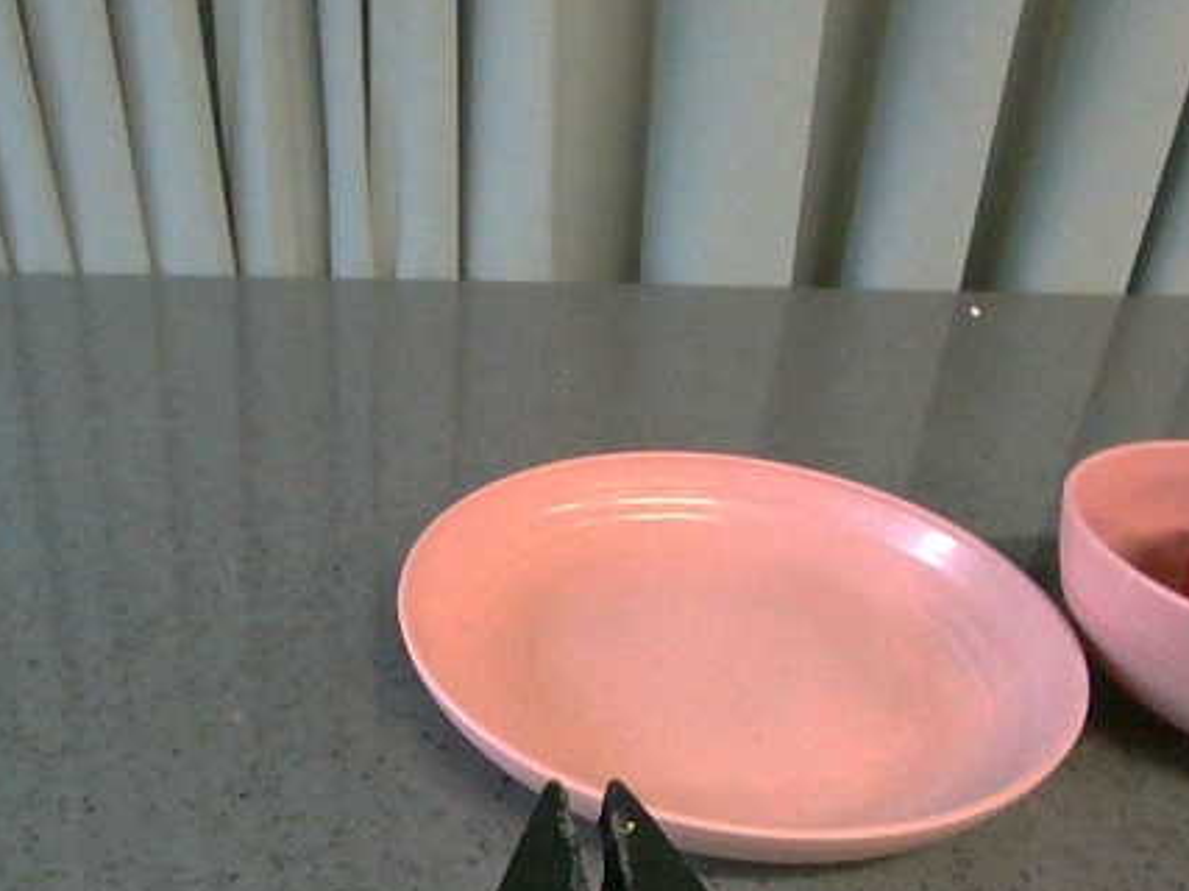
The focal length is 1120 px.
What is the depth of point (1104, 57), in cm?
63.1
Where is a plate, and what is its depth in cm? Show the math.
Pixel: (817, 675)
Edges: (406, 556), (1063, 753)
Size in pixels = √((1063 - 406)² + (753 - 556)²) = 686 px
Actual size ≈ 18.4 cm
Depth = focal length · actual size / size in pixels = 1120 · 18.4 / 686 = 30.0 cm
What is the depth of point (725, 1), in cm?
61.3
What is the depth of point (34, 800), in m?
0.284
